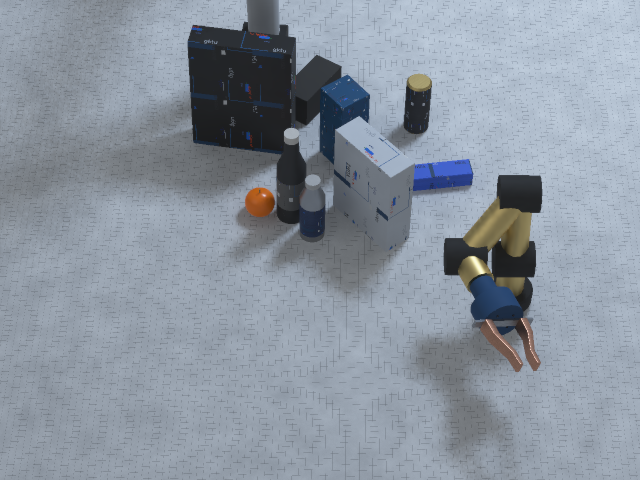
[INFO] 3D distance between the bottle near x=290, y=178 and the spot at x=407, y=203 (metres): 0.24
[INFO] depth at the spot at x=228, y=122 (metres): 3.55
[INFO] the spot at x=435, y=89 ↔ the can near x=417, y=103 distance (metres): 0.18
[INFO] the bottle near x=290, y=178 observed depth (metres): 3.37
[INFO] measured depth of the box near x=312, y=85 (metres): 3.63
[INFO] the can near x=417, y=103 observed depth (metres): 3.57
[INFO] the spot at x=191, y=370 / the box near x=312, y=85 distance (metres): 0.74
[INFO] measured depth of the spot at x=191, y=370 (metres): 3.22
